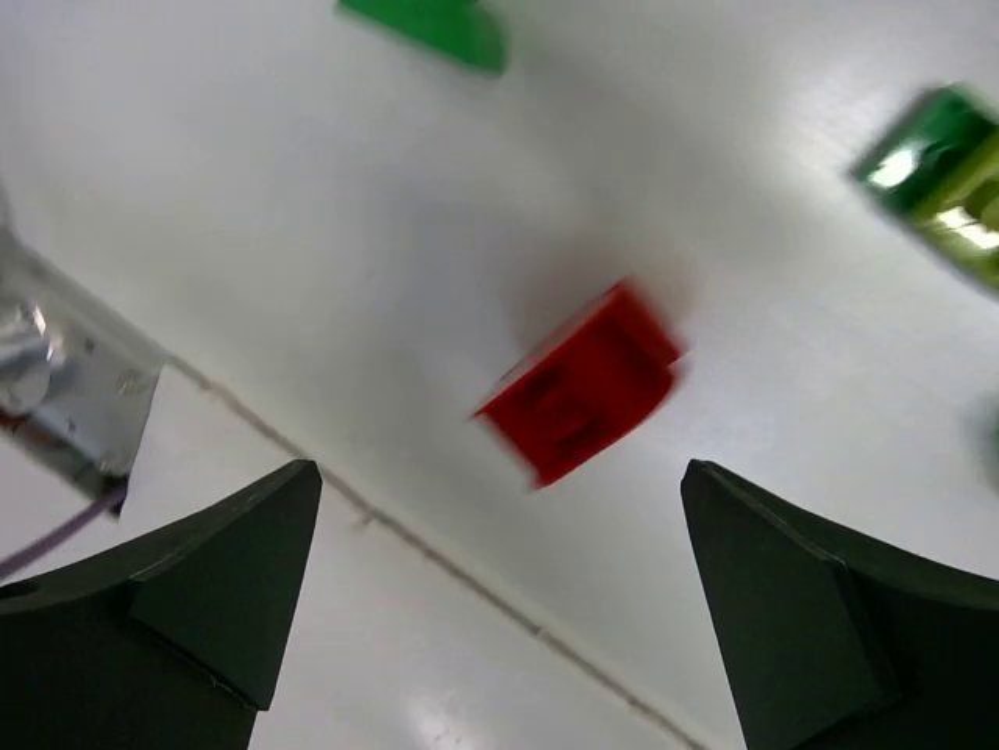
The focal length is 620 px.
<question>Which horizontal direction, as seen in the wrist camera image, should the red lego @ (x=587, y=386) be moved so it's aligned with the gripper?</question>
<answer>left</answer>
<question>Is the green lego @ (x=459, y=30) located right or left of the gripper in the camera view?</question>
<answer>left</answer>
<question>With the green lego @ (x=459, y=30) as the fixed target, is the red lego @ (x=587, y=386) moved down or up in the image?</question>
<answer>up</answer>
